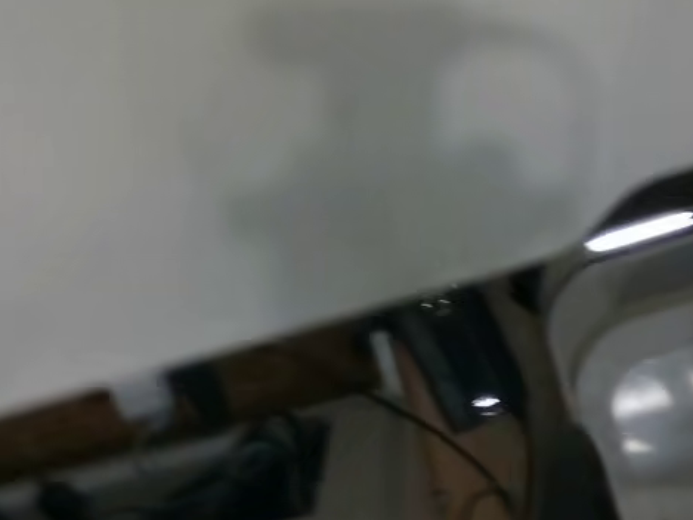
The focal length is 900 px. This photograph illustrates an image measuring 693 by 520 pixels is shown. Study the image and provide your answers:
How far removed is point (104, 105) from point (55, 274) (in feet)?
0.308

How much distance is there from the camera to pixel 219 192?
1.540ft

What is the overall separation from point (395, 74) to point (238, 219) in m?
0.109

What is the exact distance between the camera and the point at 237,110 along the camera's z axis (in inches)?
18.03

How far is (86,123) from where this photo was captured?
1.532 ft

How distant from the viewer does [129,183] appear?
0.473 m

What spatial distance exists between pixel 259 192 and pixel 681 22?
22.2cm

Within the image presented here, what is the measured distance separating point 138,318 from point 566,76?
0.836 ft

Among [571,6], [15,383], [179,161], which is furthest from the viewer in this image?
[15,383]

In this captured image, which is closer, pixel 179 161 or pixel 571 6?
pixel 571 6

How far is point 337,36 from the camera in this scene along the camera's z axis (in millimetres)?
444

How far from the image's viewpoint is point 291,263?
1.560ft

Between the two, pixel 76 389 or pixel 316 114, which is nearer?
pixel 316 114

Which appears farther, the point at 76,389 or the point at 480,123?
the point at 76,389

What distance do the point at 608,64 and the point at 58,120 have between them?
0.273 meters

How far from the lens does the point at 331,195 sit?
1.523ft

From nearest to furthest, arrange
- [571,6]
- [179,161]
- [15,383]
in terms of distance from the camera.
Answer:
[571,6] < [179,161] < [15,383]

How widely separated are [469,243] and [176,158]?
155mm

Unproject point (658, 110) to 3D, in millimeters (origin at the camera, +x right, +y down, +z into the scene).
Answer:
(152, -73, 438)

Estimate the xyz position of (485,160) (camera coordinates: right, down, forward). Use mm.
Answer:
(70, -50, 452)

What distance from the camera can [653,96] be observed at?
0.436 metres

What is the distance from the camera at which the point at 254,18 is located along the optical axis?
44.6 centimetres

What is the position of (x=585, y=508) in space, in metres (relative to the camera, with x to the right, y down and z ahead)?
(0.026, 0.028, 0.099)
